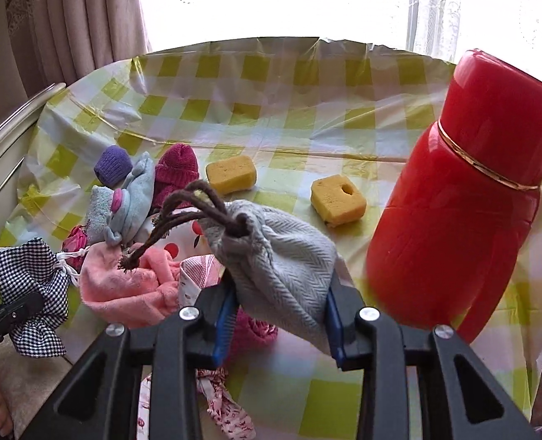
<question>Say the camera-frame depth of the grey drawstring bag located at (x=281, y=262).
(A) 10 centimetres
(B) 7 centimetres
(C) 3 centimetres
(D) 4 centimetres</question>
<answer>A</answer>
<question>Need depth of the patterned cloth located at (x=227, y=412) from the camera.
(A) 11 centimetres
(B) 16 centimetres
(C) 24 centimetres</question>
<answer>B</answer>
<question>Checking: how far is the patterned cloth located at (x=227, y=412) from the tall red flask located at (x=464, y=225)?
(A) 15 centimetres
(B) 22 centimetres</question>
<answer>B</answer>
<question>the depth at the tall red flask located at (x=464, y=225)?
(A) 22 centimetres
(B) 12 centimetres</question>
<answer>B</answer>
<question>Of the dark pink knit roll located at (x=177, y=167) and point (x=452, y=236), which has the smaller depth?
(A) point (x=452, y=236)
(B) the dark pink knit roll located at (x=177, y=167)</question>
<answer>A</answer>
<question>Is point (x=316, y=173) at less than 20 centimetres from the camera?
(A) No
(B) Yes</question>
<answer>A</answer>
